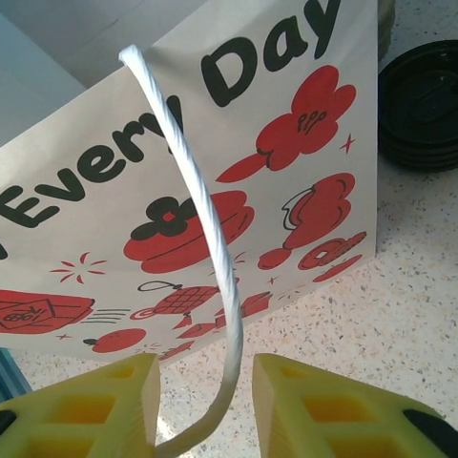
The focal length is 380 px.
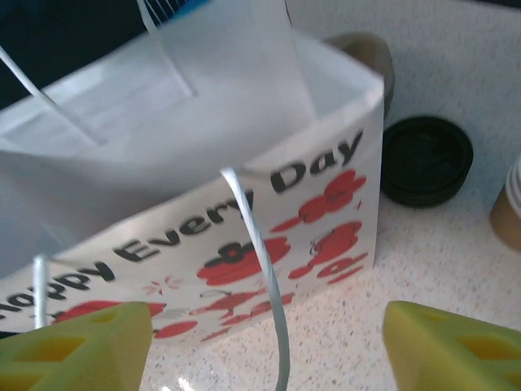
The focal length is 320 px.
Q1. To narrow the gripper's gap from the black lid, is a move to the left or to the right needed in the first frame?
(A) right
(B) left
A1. A

